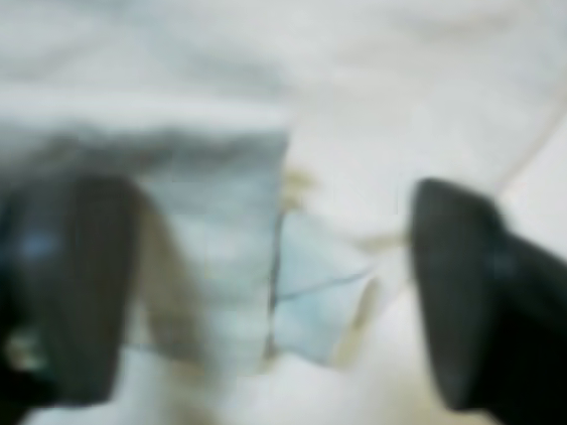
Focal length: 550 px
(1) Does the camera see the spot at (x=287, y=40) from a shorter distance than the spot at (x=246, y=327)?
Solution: Yes
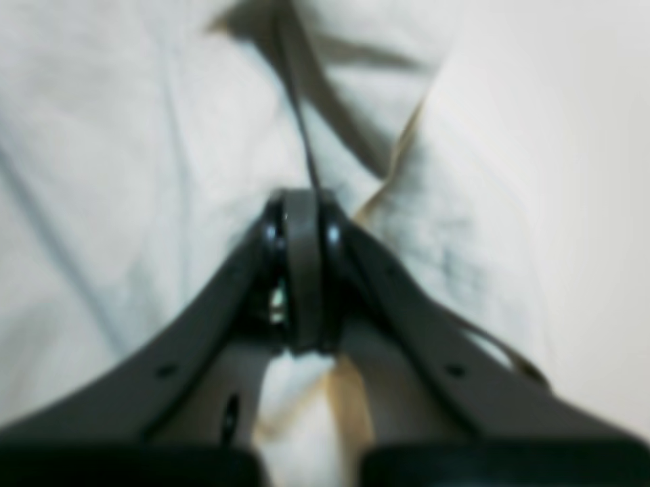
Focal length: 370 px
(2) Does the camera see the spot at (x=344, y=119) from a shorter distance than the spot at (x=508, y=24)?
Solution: Yes
